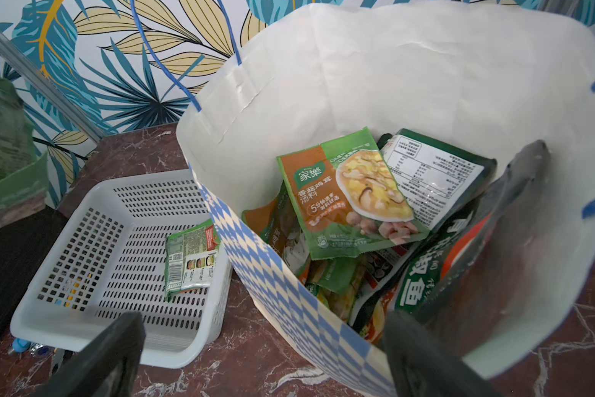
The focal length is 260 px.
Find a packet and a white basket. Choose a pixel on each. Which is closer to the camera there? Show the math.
Packet: pixel (348, 202), depth ≈ 28.9 cm
White basket: pixel (101, 268), depth ≈ 51.1 cm
Compare the depths: 28.9 < 51.1
Closer: packet
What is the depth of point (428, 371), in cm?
7.1
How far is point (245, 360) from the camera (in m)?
0.355
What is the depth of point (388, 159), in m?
0.308
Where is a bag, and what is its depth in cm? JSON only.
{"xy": [480, 77], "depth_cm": 23.1}
